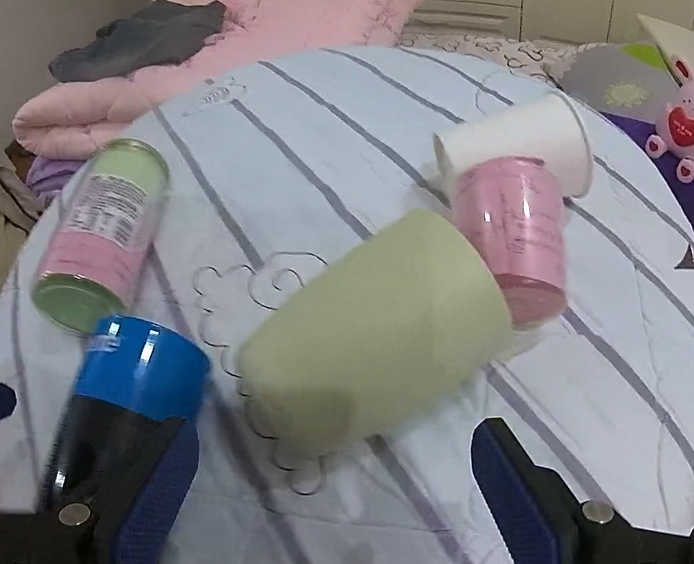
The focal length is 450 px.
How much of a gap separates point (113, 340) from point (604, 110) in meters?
1.089

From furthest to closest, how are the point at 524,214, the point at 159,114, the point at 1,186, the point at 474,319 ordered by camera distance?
1. the point at 1,186
2. the point at 159,114
3. the point at 524,214
4. the point at 474,319

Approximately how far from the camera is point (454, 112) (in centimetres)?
35.8

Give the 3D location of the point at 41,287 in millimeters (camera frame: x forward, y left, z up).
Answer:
(221, 181, 0)

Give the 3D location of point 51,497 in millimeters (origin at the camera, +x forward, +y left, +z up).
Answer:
(116, 102, -73)

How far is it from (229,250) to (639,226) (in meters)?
0.285

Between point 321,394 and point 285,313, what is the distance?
38 millimetres

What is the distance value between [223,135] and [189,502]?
30.8cm

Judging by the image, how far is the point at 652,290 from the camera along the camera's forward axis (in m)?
0.232

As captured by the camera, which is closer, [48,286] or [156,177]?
[48,286]

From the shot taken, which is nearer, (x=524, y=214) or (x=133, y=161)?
(x=524, y=214)

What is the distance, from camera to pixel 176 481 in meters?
0.095

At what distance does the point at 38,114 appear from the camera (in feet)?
3.084

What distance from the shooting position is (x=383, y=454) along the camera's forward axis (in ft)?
0.656

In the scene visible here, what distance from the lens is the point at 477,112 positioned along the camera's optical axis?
1.163ft

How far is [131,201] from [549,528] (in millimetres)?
288

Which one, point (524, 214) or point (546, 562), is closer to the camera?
point (546, 562)

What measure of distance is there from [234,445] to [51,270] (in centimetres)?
14.6

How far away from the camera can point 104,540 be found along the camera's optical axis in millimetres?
61

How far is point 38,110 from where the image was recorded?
933 mm

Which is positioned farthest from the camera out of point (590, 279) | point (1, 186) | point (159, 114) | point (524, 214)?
point (1, 186)

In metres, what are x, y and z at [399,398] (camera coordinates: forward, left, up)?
(0.173, -0.021, -0.046)

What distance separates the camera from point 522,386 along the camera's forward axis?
8.28 inches
